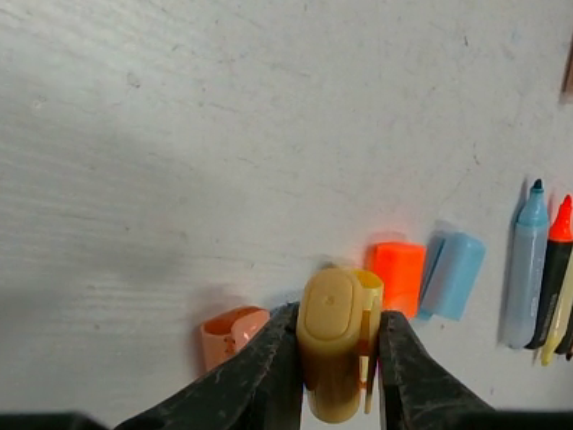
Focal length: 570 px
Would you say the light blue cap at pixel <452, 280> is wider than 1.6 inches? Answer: no
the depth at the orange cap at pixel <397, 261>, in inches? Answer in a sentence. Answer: The estimated depth of the orange cap at pixel <397, 261> from the camera is 9.3 inches.
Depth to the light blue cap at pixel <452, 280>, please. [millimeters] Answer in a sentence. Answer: The estimated depth of the light blue cap at pixel <452, 280> from the camera is 263 millimeters.
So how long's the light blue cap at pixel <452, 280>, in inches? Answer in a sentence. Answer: The physical length of the light blue cap at pixel <452, 280> comes to roughly 1.6 inches.
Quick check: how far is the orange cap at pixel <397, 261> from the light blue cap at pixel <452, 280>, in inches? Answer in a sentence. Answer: The distance from the orange cap at pixel <397, 261> to the light blue cap at pixel <452, 280> is 1.5 inches.
